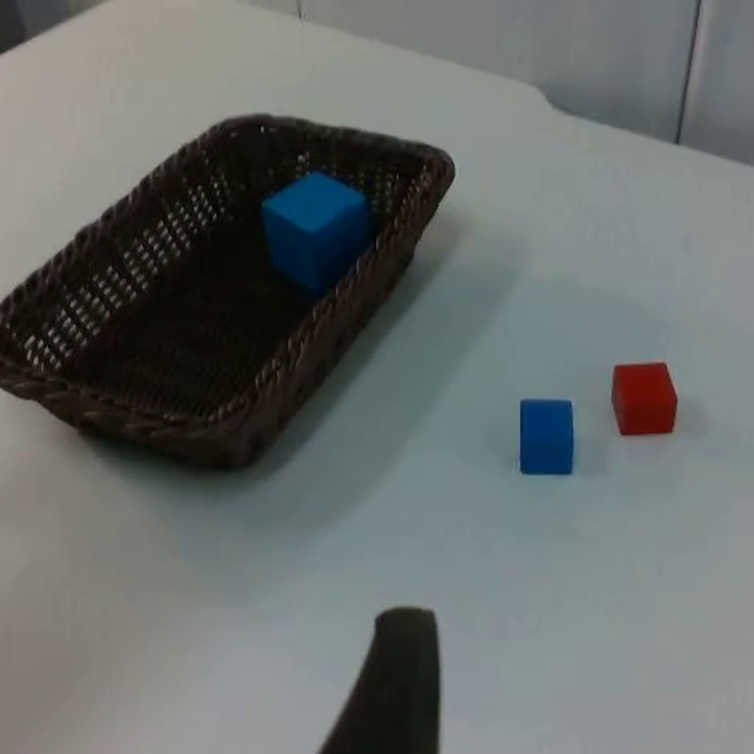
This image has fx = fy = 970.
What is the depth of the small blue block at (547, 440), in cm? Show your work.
Actual size ≈ 4.0 cm
Opposite edges: (547, 401), (547, 473)
Size in pixels = 473 - 401 = 72 px
Depth = focal length · actual size / size in pixels = 970 · 4.0 / 72 = 53.9 cm
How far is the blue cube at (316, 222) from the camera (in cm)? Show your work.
Actual size ≈ 7.2 cm
Opposite edges: (277, 269), (347, 186)
Size in pixels = √((347 - 277)² + (269 - 186)²) = 109 px
Depth = focal length · actual size / size in pixels = 970 · 7.2 / 109 = 64.1 cm
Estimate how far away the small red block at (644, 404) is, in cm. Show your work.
Actual size ≈ 4.1 cm
Opposite edges: (641, 363), (647, 435)
Size in pixels = √((647 - 641)² + (435 - 363)²) = 72 px
Depth = focal length · actual size / size in pixels = 970 · 4.1 / 72 = 55.2 cm
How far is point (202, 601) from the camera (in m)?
0.496
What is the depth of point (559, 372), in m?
0.595
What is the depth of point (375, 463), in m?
0.553
